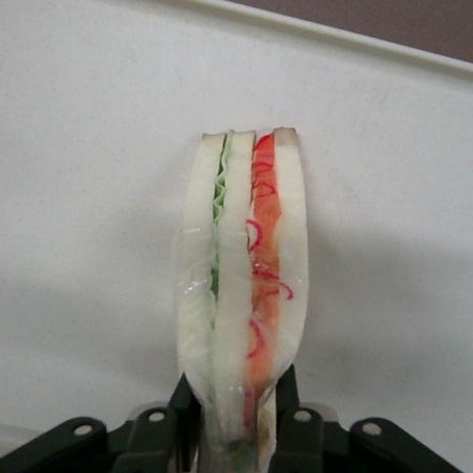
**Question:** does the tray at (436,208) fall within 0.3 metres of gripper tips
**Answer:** yes

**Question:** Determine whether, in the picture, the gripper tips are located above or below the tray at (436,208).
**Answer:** The gripper tips appear below the tray at (436,208) in the picture.

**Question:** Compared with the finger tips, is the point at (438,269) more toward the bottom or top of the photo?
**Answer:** The point at (438,269) is nearer the top of the photo than the finger tips.

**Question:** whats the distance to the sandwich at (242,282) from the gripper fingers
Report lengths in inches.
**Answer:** The gap is 2.0 inches.

